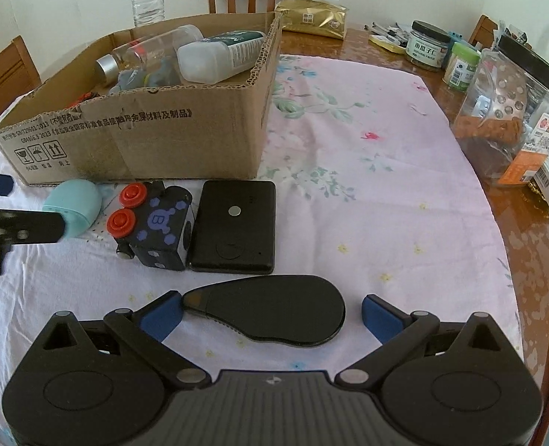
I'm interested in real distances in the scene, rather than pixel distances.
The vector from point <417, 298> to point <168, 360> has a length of 14.6 centimetres.
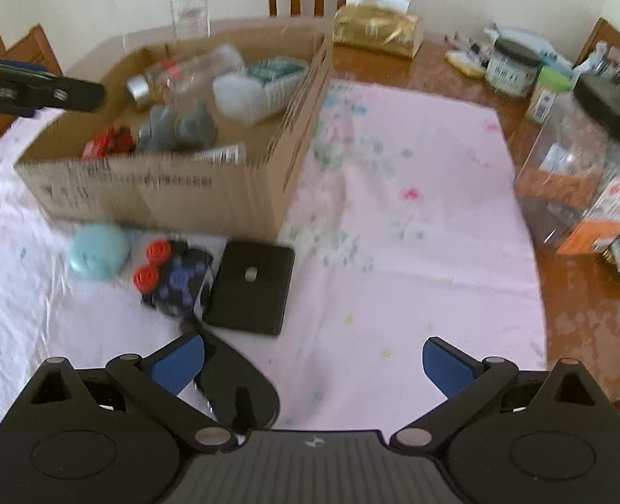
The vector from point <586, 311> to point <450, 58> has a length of 42.7 centimetres.
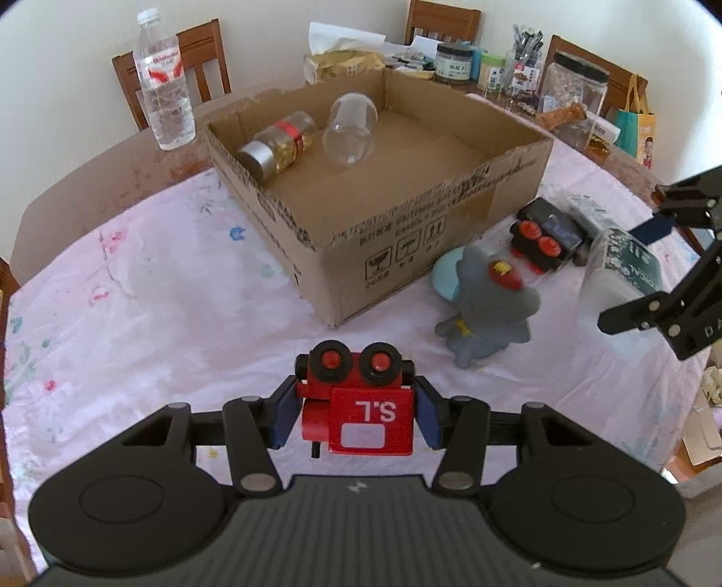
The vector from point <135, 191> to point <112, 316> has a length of 20.8 centimetres.
